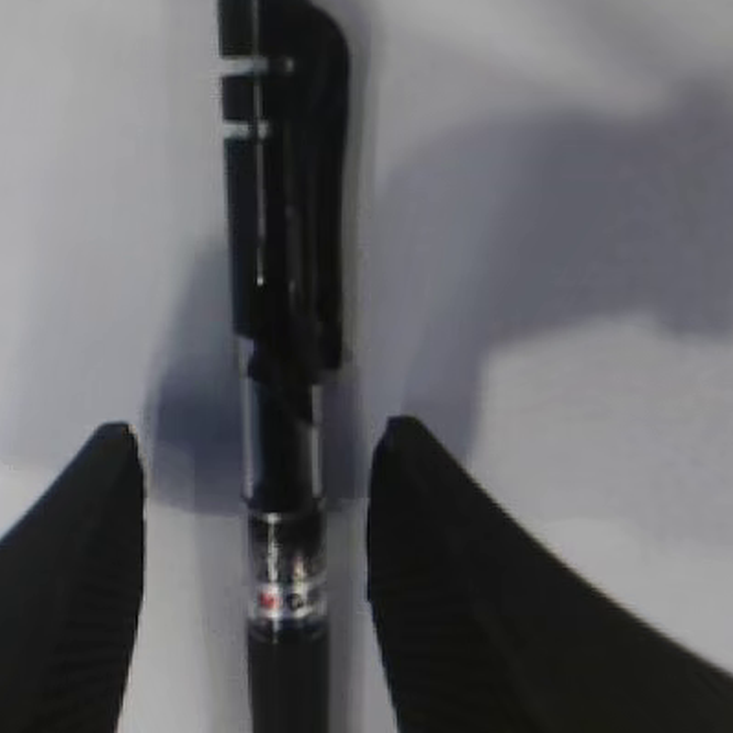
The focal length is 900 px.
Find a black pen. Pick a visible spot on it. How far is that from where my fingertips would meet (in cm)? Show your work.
Where the fingertips would meet: at (248, 446), depth ~ 12.1 cm
Black pen: at (283, 89), depth ~ 10.7 cm
Forward = object depth - fingertip depth = 10.7 - 12.1 = -1.4 cm
Right of the fingertips ~ 0.4 cm
Down from the fingertips ~ -4.5 cm
Distance = sqrt(forward**2 + right**2 + down**2) = sqrt((-1.4)**2 + 0.4**2 + (-4.5)**2) = 4.7 cm
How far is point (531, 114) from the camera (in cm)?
11.6
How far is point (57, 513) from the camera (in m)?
0.091
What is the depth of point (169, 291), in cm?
12.4
